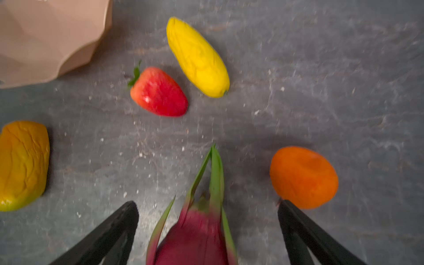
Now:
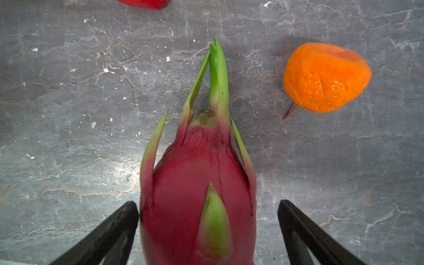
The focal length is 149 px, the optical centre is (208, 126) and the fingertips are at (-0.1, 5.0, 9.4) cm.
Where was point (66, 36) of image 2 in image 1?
[121, 132]
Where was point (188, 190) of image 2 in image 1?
out of view
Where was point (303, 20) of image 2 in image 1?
[287, 123]
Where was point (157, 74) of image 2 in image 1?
[174, 160]
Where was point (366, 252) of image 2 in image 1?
out of view
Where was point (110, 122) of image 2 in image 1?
[136, 193]
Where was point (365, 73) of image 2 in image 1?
[330, 184]
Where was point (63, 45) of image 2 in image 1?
[118, 137]
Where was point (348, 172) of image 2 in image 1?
out of view
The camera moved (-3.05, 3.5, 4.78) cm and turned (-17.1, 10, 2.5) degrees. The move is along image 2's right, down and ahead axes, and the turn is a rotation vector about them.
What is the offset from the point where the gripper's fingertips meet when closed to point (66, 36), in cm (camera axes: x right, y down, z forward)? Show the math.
Match in image 1: (121, 132)
Lens distortion: small, but non-square pixels can throw off triangulation
Depth: about 14.9 cm
Right of the camera: about -14.3 cm
Down from the camera: about -8.5 cm
Offset = (right, down, depth) - fingertips = (-14.3, -8.5, 14.9) - (-0.1, 5.0, 9.4) = (-14.2, -13.5, 5.5) cm
If I closed now, would that point be between the fingertips? no
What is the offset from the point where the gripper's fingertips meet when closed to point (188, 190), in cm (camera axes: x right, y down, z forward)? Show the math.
Match in image 1: out of view, so can't triangulate
Depth: about 8.6 cm
Right of the camera: about -1.2 cm
Down from the camera: about 3.5 cm
Offset = (right, down, depth) - fingertips = (-1.2, 3.5, 8.6) - (-0.1, 5.0, 9.4) = (-1.1, -1.5, -0.8) cm
If I closed now, would that point be between the fingertips? maybe
